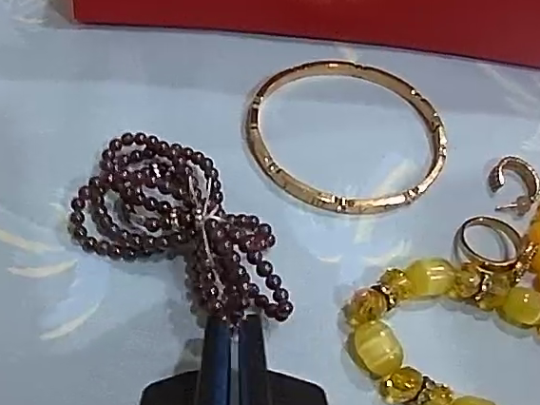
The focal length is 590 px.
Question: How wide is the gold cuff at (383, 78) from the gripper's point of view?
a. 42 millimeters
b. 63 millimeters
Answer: b

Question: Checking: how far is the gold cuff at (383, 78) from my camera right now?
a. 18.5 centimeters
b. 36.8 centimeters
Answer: a

